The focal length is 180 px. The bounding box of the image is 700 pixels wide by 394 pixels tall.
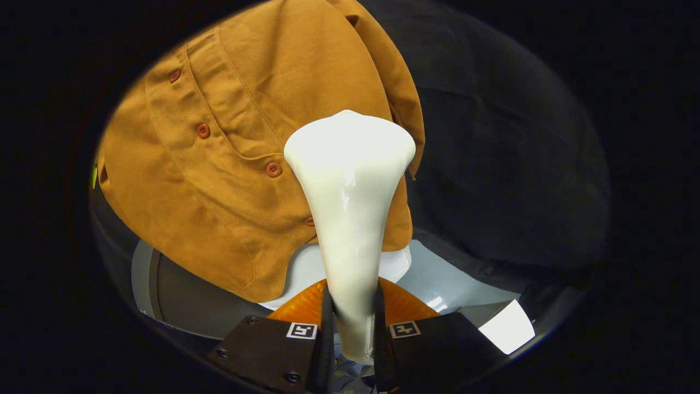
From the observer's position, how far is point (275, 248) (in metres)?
0.215

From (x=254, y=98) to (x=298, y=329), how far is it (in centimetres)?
19.9

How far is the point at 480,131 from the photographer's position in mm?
385

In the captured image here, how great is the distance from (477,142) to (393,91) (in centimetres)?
40.4

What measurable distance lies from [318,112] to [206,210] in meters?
0.179

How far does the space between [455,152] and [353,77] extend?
0.473 m

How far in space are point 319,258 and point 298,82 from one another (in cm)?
26.1

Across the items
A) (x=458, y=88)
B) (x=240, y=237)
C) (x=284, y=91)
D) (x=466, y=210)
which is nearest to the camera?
(x=284, y=91)

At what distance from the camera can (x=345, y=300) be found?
10.4 cm

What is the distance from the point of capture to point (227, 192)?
0.156m

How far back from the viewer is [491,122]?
34.3 cm

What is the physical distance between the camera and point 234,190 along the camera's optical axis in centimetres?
15.9

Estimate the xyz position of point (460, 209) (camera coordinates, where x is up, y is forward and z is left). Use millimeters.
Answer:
(-20, 550, -374)

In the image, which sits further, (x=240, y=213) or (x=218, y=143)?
(x=240, y=213)

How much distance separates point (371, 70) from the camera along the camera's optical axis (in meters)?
0.135

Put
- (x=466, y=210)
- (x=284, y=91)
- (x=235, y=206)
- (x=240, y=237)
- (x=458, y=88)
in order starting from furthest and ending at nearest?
(x=466, y=210) → (x=458, y=88) → (x=240, y=237) → (x=235, y=206) → (x=284, y=91)

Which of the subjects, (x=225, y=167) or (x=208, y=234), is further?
(x=208, y=234)

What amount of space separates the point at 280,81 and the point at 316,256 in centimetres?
26.0

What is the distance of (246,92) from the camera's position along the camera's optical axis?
0.358 ft

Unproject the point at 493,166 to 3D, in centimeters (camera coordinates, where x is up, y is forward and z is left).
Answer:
(12.9, 40.1, -41.1)

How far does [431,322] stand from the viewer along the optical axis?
62 mm

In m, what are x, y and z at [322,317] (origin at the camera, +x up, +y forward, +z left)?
(-0.073, 0.080, 0.017)

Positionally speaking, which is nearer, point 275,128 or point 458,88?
point 275,128
